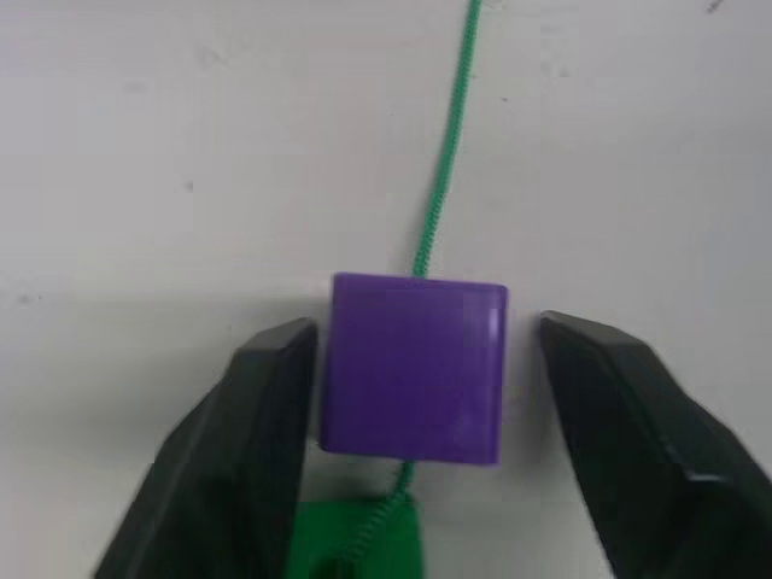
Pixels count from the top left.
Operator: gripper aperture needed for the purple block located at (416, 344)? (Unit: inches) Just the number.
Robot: 1.2
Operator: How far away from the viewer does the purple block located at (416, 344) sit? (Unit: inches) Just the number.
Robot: 3.1
